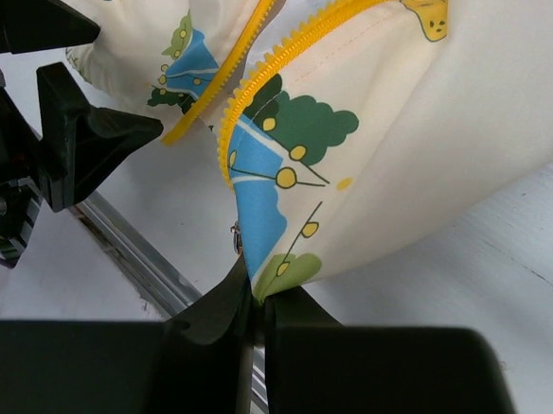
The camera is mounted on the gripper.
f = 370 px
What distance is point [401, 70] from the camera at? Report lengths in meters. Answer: 0.106 m
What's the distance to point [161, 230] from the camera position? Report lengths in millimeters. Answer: 303 mm
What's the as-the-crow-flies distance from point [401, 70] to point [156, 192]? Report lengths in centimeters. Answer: 23.8 cm
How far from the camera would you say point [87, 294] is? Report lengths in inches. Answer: 13.8 in
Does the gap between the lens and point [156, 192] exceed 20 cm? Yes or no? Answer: Yes
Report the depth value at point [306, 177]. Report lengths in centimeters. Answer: 10.1 cm
